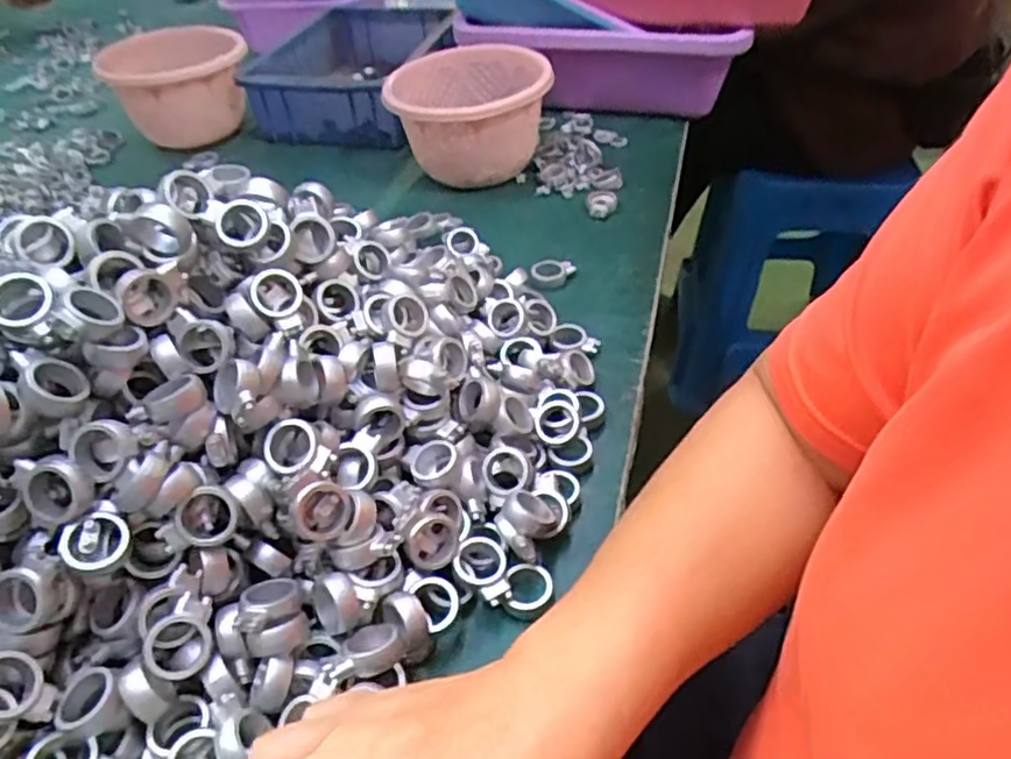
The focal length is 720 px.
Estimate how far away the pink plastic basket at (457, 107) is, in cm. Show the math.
Edge pixels: (382, 85), (553, 85)
Physical size ≈ 14.5 cm
Size in the image = 553 - 382 = 171 px
Depth = focal length × physical size / size in the image = 720 × 14.5 / 171 = 61.1 cm
